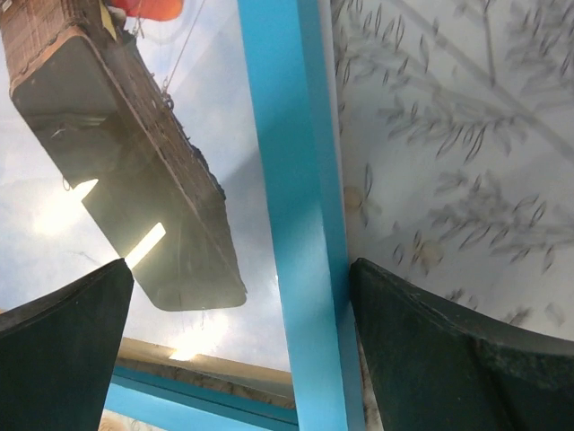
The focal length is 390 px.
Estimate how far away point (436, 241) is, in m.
0.132
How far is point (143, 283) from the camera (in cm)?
20.8
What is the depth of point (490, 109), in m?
0.115
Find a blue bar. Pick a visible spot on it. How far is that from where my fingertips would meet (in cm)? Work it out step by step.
Where the fingertips would meet: at (239, 267), depth ≈ 14.9 cm
Blue bar: at (278, 21), depth ≈ 12.2 cm
Forward = object depth - fingertip depth = 12.2 - 14.9 = -2.7 cm
Right of the fingertips ≈ 1.3 cm
Down from the fingertips ≈ -8.1 cm
Distance = √(forward² + right² + down²) = √((-2.7)² + 1.3² + (-8.1)²) = 8.6 cm
